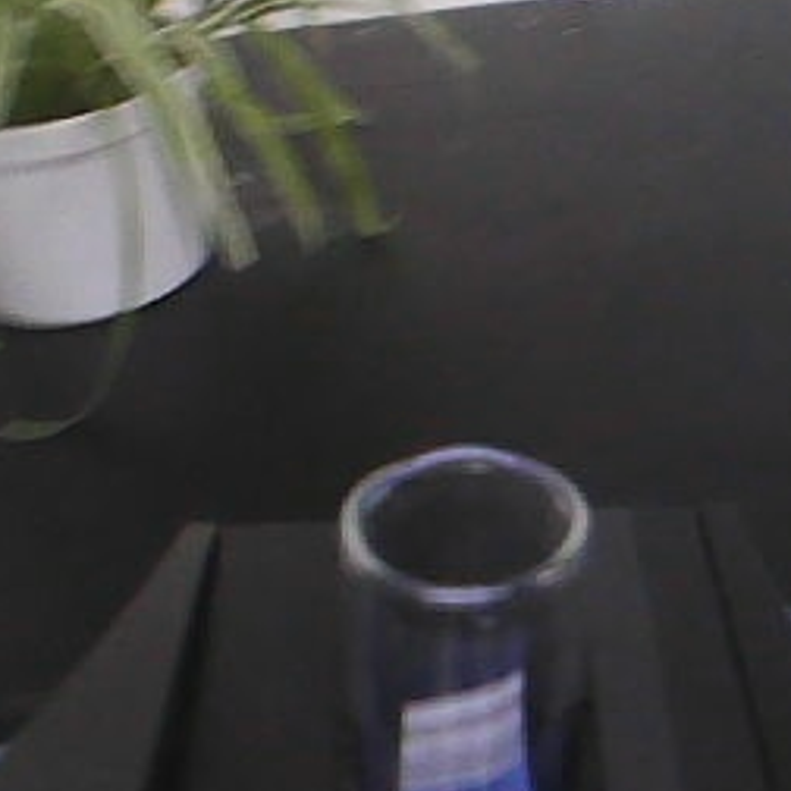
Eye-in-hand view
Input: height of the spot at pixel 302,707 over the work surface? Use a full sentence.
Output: Measured up from the work surface, the spot at pixel 302,707 is at 357 millimetres.
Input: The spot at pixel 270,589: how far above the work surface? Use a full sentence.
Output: The spot at pixel 270,589 is 356 millimetres above the work surface.
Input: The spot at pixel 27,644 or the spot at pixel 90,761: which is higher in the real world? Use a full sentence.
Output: Of the spot at pixel 27,644 and the spot at pixel 90,761, the spot at pixel 90,761 is higher.
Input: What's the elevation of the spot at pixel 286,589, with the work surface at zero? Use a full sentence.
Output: Relative to the work surface, the height of the spot at pixel 286,589 is 356 millimetres.
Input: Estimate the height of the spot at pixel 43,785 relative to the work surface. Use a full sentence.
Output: The spot at pixel 43,785 is 366 millimetres above the work surface.
